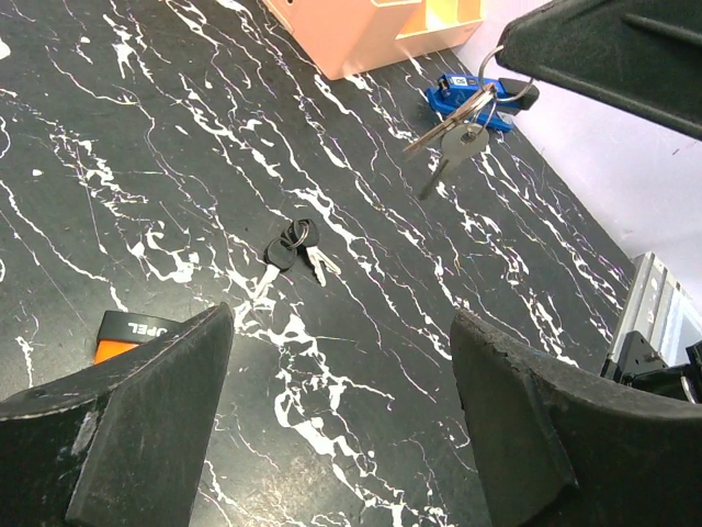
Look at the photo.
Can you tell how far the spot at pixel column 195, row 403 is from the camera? About 117 millimetres.
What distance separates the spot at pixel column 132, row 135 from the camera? It's 300 millimetres away.
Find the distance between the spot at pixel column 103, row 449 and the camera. Roughly 74 millimetres.
